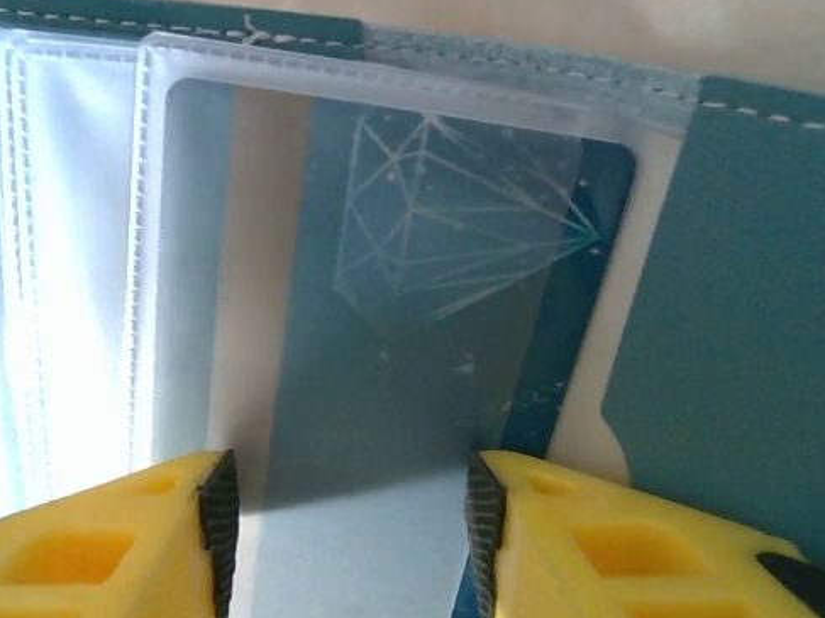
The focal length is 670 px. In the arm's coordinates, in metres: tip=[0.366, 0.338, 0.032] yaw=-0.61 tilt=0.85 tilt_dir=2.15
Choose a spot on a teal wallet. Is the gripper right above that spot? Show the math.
Teal wallet: at (741, 403)
Going straight down, the gripper lands at: (368, 477)
Error right in the image: about 0.043 m
Error up in the image: about 0.020 m
Image right, in the arm's axes = (cos(yaw), sin(yaw)) = (cos(-0.61), sin(-0.61)) = (0.820, -0.573)
Image up, in the arm's axes = (-sin(yaw), cos(yaw)) = (0.573, 0.820)
Move = error right * image right + error up * image up = 0.043 * (0.820, -0.573) + 0.020 * (0.573, 0.820) = (0.047, -0.008) m
Target = tip + move = (0.366, 0.338) + (0.047, -0.008) = (0.413, 0.330) m
Distance to move = sqrt(0.047^2 + (-0.008)^2) = 0.048 m
Lined up (within 0.02 m)? 0.048 >= 0.02, so no
